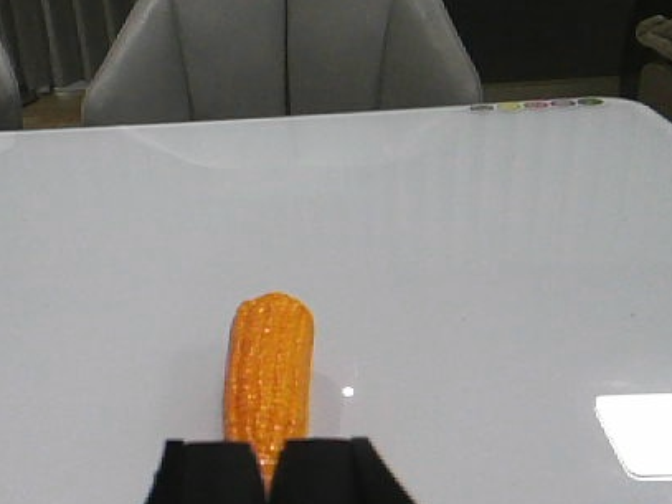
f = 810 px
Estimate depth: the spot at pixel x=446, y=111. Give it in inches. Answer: 36.2 in
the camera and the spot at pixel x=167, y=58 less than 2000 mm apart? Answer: Yep
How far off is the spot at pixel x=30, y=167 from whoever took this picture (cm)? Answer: 78.4 cm
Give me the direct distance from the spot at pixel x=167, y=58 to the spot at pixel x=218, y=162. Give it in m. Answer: 0.323 m
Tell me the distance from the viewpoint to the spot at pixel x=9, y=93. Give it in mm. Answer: 1081 mm
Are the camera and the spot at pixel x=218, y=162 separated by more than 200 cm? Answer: Nope
